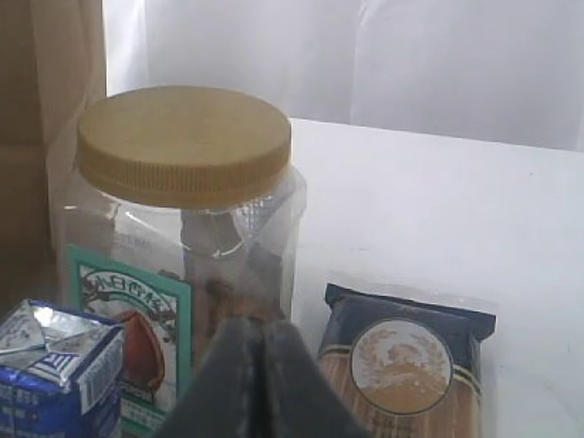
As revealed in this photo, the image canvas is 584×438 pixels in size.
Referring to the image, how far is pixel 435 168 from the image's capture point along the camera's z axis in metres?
0.67

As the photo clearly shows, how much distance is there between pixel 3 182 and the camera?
1.069 ft

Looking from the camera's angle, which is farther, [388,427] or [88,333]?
[388,427]

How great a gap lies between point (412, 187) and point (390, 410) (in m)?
0.31

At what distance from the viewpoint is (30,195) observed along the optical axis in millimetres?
333

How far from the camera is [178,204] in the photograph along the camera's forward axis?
273 millimetres

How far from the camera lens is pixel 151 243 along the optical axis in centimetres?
28.1

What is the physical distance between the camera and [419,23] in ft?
2.45

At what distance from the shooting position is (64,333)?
0.26 m

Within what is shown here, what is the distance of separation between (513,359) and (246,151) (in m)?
0.24

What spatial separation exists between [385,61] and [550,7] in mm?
171

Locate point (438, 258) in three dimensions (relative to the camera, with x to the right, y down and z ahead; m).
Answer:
(0.108, 0.029, 0.529)

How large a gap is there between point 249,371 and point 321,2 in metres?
0.70

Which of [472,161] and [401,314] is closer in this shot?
[401,314]

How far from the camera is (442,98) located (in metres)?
0.78

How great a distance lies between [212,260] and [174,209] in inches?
1.03

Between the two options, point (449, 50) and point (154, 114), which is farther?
point (449, 50)

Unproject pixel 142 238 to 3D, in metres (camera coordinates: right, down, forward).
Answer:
(-0.060, 0.008, 0.281)

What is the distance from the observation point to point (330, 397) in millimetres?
93

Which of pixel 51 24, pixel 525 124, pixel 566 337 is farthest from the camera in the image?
pixel 525 124

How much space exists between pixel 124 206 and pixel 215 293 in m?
0.05

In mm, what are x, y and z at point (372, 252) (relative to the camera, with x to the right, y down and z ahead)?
(60, 25, 530)

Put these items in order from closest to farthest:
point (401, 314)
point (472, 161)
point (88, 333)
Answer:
point (88, 333) → point (401, 314) → point (472, 161)
